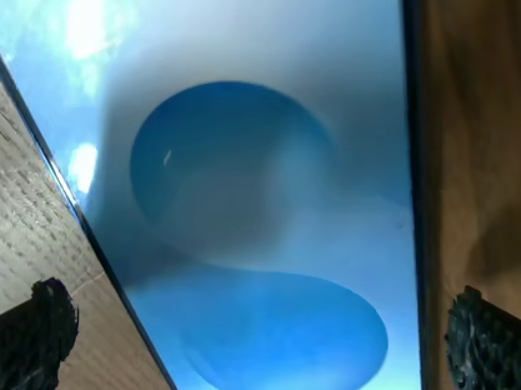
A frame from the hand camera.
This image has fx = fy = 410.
**Question:** Give me the fingertip distance to the phone at (208,70).
a: 0.039 m b: 0.027 m c: 0.057 m
**Answer:** c: 0.057 m

